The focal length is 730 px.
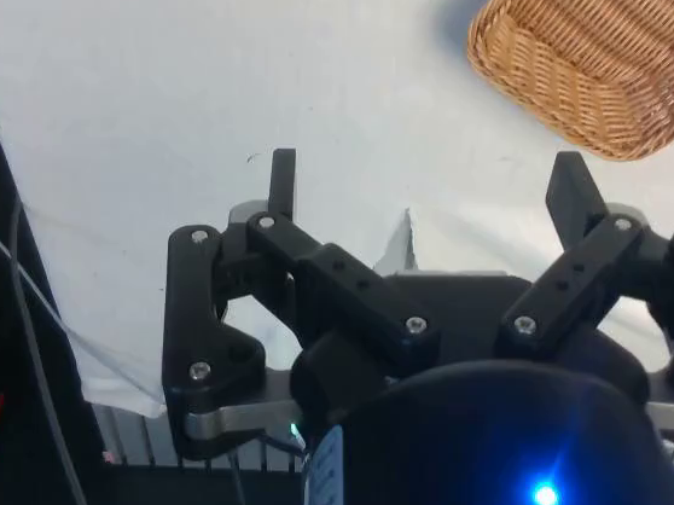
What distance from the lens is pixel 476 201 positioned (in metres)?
0.691

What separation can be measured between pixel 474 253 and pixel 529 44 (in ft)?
0.776

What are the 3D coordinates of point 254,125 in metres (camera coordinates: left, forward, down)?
(0.072, 0.643, -0.111)

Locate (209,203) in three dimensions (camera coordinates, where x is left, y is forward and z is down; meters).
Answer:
(0.123, 0.710, -0.047)

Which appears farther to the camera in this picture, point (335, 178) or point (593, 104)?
point (335, 178)

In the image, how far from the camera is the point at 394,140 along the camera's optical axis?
2.121ft

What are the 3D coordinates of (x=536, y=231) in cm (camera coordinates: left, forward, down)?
(-19.3, 71.3, -2.0)

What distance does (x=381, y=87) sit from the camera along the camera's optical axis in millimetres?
610

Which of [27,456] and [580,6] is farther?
[27,456]

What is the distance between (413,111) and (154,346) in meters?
0.445

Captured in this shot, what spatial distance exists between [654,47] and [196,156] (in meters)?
0.390

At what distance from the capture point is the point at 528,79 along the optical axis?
555 millimetres

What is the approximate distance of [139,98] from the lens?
62.8 cm

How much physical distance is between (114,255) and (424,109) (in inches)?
14.22

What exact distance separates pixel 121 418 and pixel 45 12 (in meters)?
0.592

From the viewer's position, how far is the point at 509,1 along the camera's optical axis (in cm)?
54.1

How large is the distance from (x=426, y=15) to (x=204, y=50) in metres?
0.178

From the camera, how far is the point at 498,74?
536 millimetres

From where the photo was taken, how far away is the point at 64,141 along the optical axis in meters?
0.665

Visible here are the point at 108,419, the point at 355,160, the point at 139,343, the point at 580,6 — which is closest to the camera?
the point at 580,6

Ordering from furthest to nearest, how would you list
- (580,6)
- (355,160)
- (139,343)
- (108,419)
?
1. (108,419)
2. (139,343)
3. (355,160)
4. (580,6)

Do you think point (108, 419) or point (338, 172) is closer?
point (338, 172)

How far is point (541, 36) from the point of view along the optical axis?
1.858 feet
